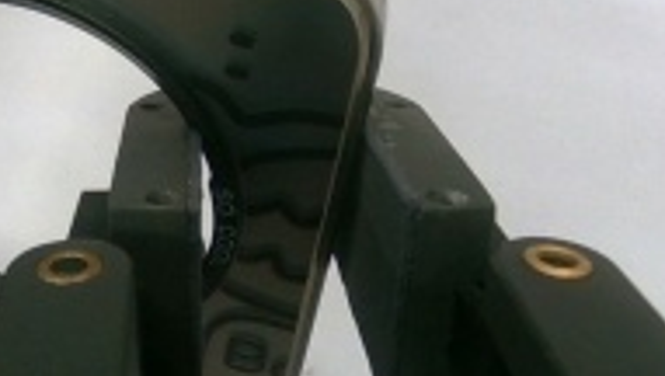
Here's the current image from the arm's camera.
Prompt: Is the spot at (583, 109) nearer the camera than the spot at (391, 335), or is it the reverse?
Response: The spot at (391, 335)

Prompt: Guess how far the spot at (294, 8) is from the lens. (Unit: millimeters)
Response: 76mm

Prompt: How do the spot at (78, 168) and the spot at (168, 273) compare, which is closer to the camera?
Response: The spot at (168, 273)

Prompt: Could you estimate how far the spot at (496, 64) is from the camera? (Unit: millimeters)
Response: 234mm

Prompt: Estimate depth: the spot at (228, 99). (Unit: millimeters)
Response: 84mm

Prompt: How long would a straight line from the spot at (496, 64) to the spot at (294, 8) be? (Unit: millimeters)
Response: 167mm

